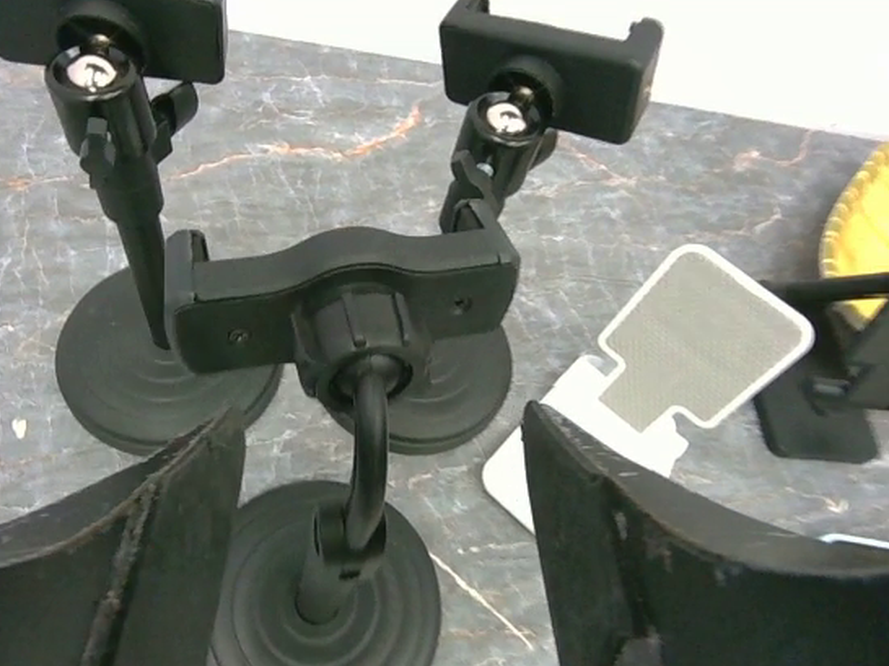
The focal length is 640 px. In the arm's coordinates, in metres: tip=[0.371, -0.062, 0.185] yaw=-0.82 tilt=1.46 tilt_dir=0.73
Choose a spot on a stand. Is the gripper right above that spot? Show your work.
Stand: pixel (826, 404)
Going straight down, the gripper lands at: (384, 422)
Gap right in the image ≈ 0.256 m
Gap up in the image ≈ 0.090 m
Image right, in the arm's axes = (cos(yaw), sin(yaw)) = (cos(-0.82), sin(-0.82)) = (0.682, -0.731)
Image up, in the arm's axes = (-sin(yaw), cos(yaw)) = (0.731, 0.682)
Move = gap right × image right + gap up × image up = 0.256 × (0.682, -0.731) + 0.090 × (0.731, 0.682) = (0.240, -0.126) m
Goal = tip + move = (0.371, -0.062) + (0.240, -0.126) = (0.611, -0.188) m
Length of the move = √(0.240² + (-0.126)²) = 0.271 m
Lined up (within 0.02 m)? 0.271 ≥ 0.02, so no
